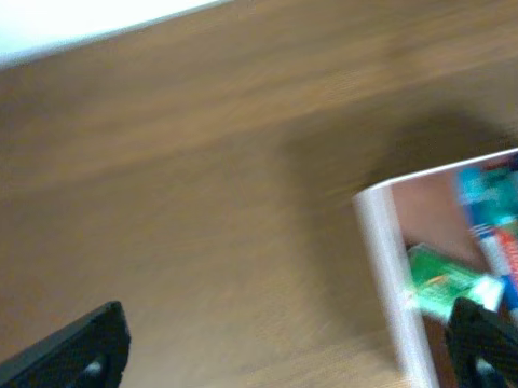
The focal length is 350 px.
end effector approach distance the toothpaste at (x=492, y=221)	21.8 cm
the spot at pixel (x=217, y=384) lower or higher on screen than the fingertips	lower
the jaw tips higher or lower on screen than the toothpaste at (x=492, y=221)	lower
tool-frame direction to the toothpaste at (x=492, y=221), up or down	down
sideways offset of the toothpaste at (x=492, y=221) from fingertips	right: 19.2 cm
